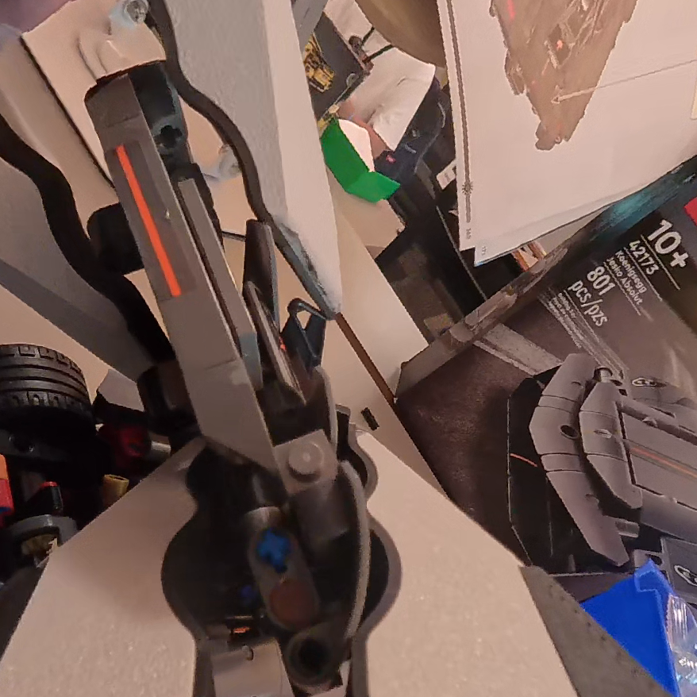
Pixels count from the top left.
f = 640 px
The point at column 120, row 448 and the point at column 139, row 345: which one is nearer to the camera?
The point at column 139, row 345
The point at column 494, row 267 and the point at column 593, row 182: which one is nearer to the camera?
The point at column 593, row 182
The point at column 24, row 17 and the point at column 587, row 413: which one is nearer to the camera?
The point at column 24, row 17
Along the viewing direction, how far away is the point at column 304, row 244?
12.8 centimetres
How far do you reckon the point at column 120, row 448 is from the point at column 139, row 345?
6.3 centimetres
